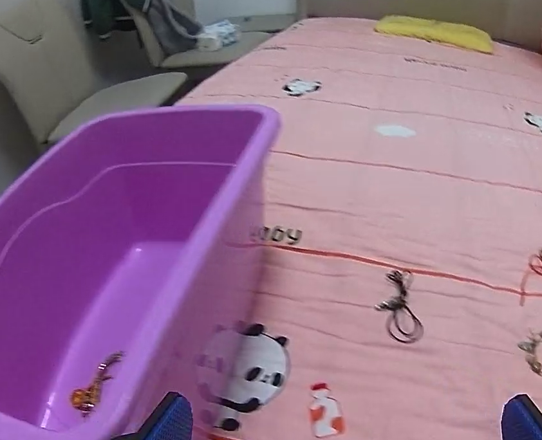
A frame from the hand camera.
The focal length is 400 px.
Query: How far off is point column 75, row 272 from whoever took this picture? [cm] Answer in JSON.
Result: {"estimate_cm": 42.2}
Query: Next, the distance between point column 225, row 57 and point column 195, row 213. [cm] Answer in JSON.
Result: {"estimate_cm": 105.8}
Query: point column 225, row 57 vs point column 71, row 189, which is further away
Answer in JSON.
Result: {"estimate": "point column 225, row 57"}
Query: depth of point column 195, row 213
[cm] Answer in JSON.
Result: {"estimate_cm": 48.1}
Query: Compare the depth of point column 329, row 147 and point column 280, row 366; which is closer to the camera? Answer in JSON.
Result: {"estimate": "point column 280, row 366"}
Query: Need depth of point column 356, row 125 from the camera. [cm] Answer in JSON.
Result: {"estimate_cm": 75.4}
